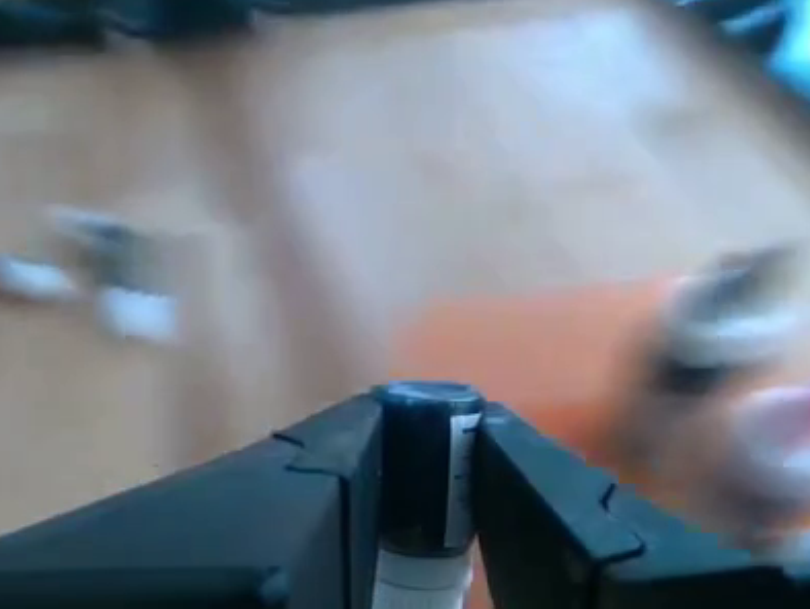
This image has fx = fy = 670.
The vertical component of the white cap located at (422,587)'s offset from the gripper axis, in the wrist image, is 1.7 centimetres down.
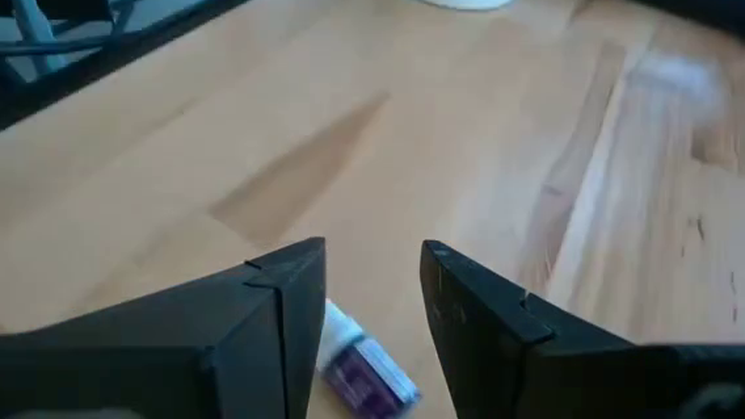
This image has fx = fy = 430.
The vertical component of the white cap located at (340,327)'s offset from the gripper axis, in the wrist image, is 2.9 centimetres down.
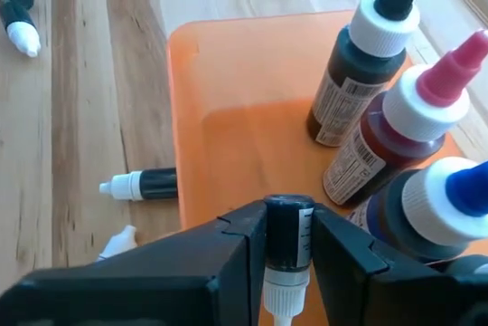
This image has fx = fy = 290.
The vertical component of the red-labelled bottle located at (411,114)'s offset from the gripper axis, in the wrist image, is 3.5 centimetres up.
